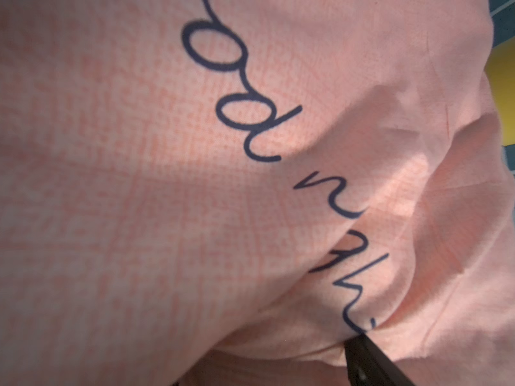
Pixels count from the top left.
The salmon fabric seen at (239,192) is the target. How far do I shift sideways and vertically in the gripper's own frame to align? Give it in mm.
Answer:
Move 10 millimetres to the left and 55 millimetres up.
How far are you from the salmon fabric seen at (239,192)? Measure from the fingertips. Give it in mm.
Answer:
It measures 56 millimetres.
